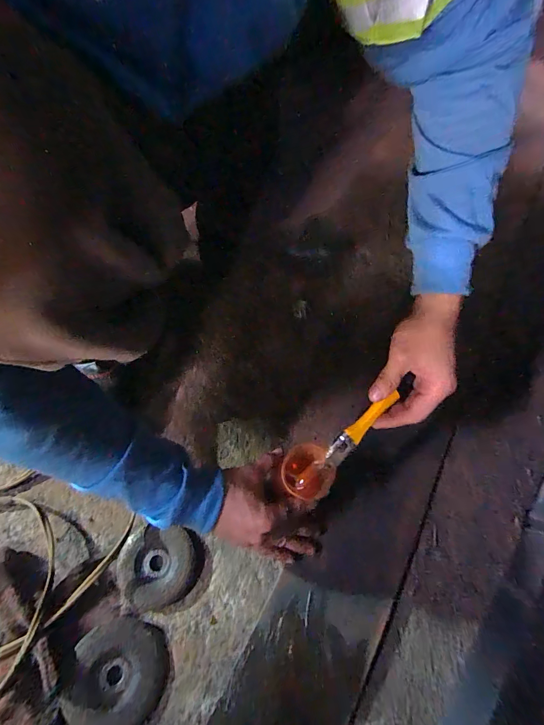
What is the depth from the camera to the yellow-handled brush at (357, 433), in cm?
35.9
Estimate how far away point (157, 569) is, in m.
0.39
